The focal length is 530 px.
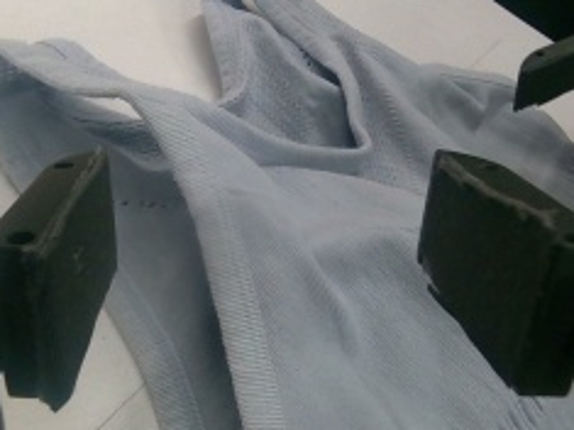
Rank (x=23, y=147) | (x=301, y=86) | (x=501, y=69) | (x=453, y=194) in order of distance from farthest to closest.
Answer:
(x=501, y=69) → (x=301, y=86) → (x=23, y=147) → (x=453, y=194)

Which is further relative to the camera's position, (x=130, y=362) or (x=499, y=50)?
(x=499, y=50)

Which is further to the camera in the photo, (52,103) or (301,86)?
(301,86)

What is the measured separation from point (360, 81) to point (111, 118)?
0.13 m

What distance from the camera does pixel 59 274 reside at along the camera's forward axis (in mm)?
79

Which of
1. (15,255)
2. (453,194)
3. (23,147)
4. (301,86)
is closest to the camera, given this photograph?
(15,255)

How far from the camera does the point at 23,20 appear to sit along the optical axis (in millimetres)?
254

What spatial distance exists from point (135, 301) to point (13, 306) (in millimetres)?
117

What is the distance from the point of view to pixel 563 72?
8.93 inches

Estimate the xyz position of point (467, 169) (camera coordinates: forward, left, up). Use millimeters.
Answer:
(105, -34, 8)

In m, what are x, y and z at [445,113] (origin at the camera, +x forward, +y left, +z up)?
(0.311, -0.088, 0.057)

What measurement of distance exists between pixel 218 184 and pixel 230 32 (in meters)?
0.14

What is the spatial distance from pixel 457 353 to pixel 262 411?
112 millimetres

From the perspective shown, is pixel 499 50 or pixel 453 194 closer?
pixel 453 194

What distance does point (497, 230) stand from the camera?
9.4 cm

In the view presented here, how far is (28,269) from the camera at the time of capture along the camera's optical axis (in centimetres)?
7.2

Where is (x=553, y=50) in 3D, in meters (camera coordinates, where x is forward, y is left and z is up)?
(0.223, -0.104, 0.065)

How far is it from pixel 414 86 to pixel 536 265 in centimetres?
22.5

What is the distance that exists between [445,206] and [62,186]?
0.07 m

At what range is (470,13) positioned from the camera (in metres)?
0.46

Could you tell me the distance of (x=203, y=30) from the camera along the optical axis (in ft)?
1.01

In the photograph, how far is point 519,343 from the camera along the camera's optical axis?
89 mm

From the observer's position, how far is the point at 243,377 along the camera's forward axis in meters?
0.15
